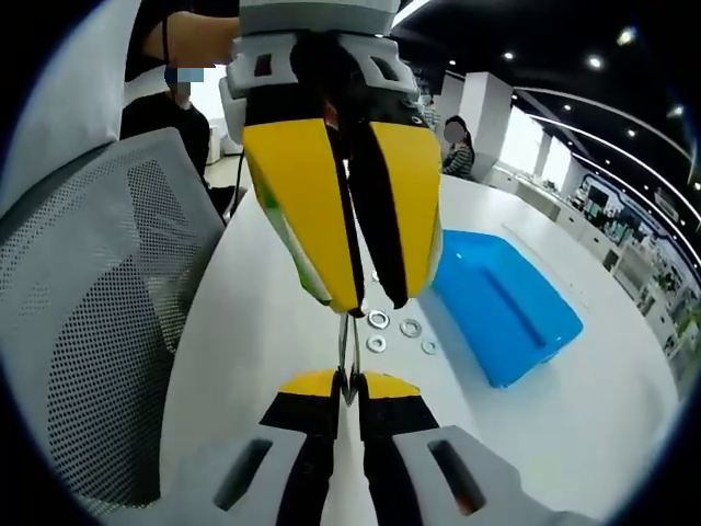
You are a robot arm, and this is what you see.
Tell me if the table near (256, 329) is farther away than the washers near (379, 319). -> No
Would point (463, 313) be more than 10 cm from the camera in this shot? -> Yes
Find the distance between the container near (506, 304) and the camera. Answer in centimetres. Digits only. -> 23.0
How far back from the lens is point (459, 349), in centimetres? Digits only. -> 17.7
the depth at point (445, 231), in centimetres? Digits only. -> 23.5
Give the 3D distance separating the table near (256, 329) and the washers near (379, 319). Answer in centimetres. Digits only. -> 10.1
